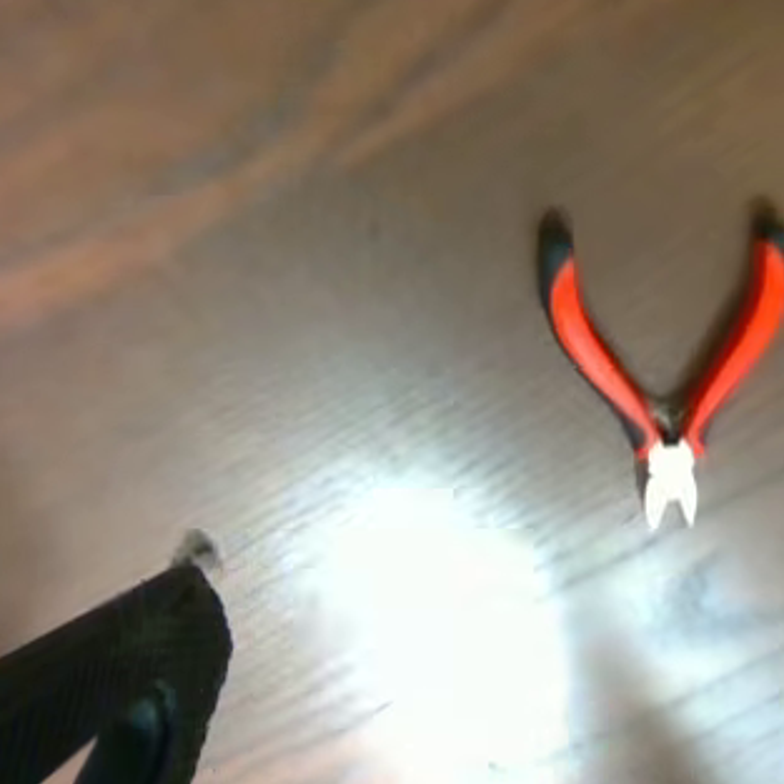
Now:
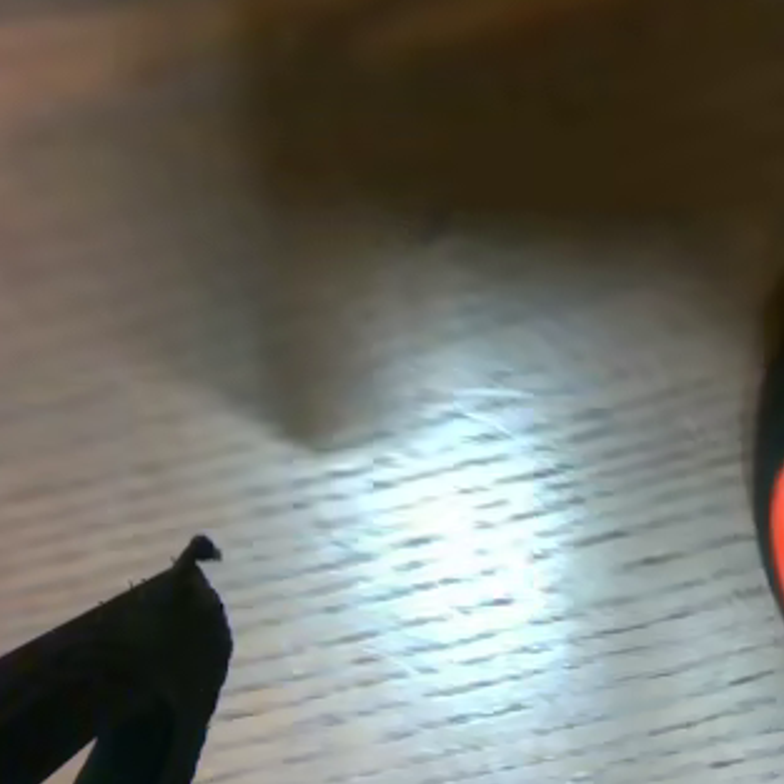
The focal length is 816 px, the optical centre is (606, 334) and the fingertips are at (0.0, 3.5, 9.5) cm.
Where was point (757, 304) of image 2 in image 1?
[525, 234]
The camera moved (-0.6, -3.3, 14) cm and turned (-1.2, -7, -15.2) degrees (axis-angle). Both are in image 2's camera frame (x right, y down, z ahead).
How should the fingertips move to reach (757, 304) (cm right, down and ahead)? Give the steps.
Same point in image 1: (525, 234)
Lens distortion: small
Without the rotation = (525, 234) rotated by (1.2, 7, 15.2) degrees = (655, 212)
Parallax in x = 655 - 757 = -102 px
Pixels from centre = 655 - 606 = 49 px
Depth = (focal length * move right - pixels from centre * move ahead) / parallax = (816 * (-0.6) - 49 * 14) / (-102) = (-489.6 - 686) / (-102) = -1175.6 / (-102) = 11.5 cm
Right of the camera = (x - centre x) * depth / focal length = (757 - 606) * 11.5 / 816 = 2.1 cm
Down from the camera = (y - centre y) * depth / focal length = (304 - 334) * 11.5 / 816 = -0.4 cm
Offset = (right, down, depth) - fingertips = (2.1, -0.4, 11.5) - (0.0, 3.5, 9.5) = (2.1, -3.9, 2.0) cm
Would the fingertips close on that exact spot? no
